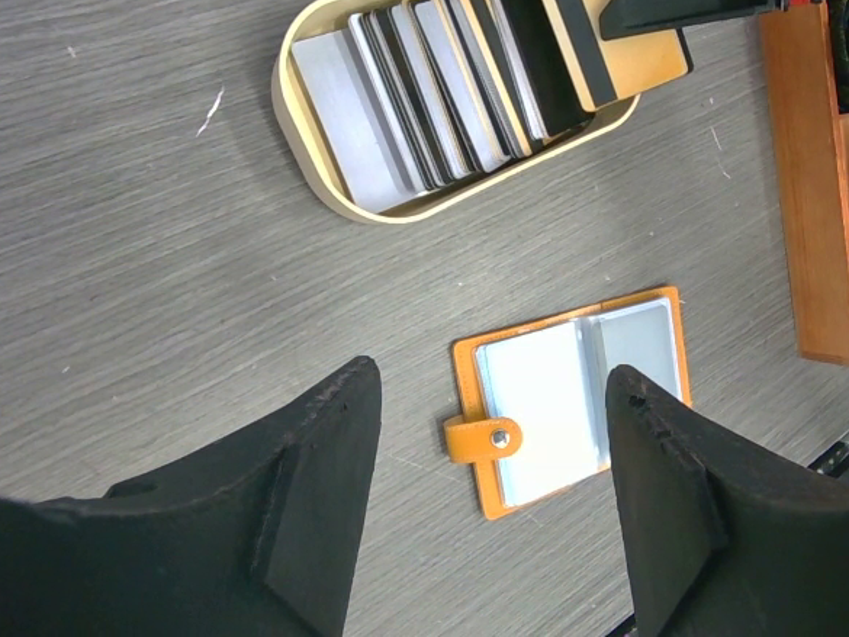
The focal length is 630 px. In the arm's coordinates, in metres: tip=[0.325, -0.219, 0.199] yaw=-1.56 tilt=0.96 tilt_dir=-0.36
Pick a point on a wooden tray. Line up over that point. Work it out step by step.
Wooden tray: at (836, 154)
Spot straight below the gripper: (324, 327)
Error right in the image ≈ 0.318 m
Error up in the image ≈ 0.107 m
Image right, in the arm's axes = (cos(yaw), sin(yaw)) = (cos(-1.56), sin(-1.56)) = (0.011, -1.000)
Image up, in the arm's axes = (-sin(yaw), cos(yaw)) = (1.000, 0.011)
Move = error right × image right + error up × image up = 0.318 × (0.011, -1.000) + 0.107 × (1.000, 0.011) = (0.110, -0.317) m
Target = tip + move = (0.325, -0.219) + (0.110, -0.317) = (0.435, -0.536) m
Length of the move = √(0.110² + (-0.317)²) = 0.336 m
Lined up before the move (within 0.02 m)? 0.336 ≥ 0.02, so no
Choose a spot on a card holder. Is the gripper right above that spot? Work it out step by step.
Card holder: at (485, 437)
Spot straight below the gripper: (324, 327)
Error right in the image ≈ 0.078 m
Error up in the image ≈ -0.060 m
Image right, in the arm's axes = (cos(yaw), sin(yaw)) = (cos(-1.56), sin(-1.56)) = (0.011, -1.000)
Image up, in the arm's axes = (-sin(yaw), cos(yaw)) = (1.000, 0.011)
Move = error right × image right + error up × image up = 0.078 × (0.011, -1.000) + (-0.060) × (1.000, 0.011) = (-0.059, -0.079) m
Target = tip + move = (0.325, -0.219) + (-0.059, -0.079) = (0.266, -0.298) m
Length of the move = √((-0.059)² + (-0.079)²) = 0.099 m
Lined up (within 0.02 m)? 0.099 ≥ 0.02, so no
